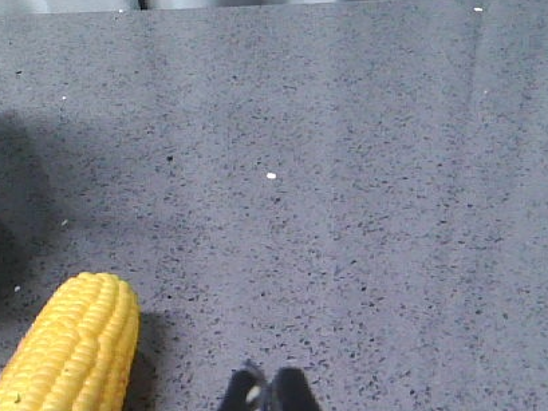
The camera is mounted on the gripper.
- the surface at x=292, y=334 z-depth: 29.5cm.
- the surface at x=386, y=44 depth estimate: 51.7cm.
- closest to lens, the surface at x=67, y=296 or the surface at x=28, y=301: The surface at x=67, y=296.
